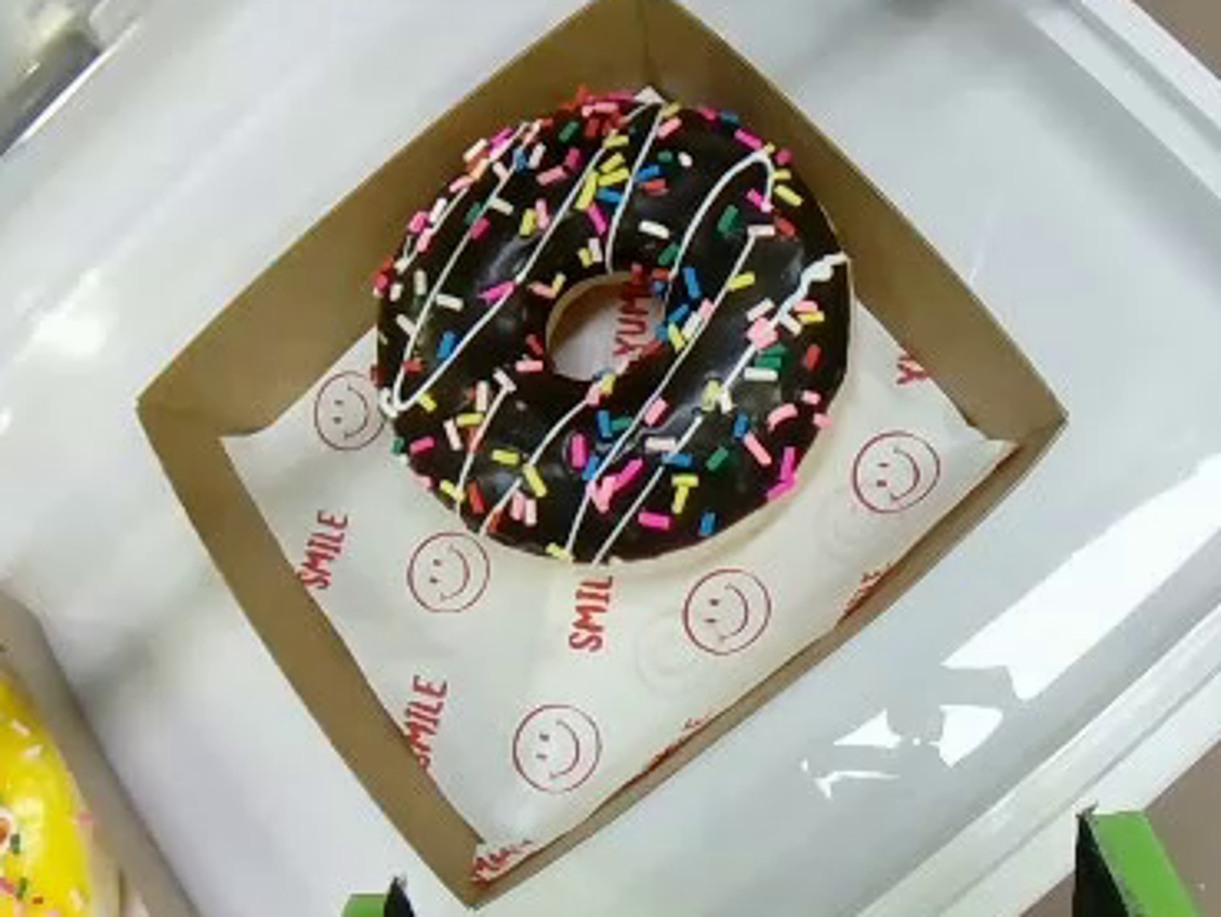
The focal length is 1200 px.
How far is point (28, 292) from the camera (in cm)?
28.5
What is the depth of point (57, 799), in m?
0.23
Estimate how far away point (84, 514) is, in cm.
27.2
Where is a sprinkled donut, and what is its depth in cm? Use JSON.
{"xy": [640, 461], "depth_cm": 21.1}
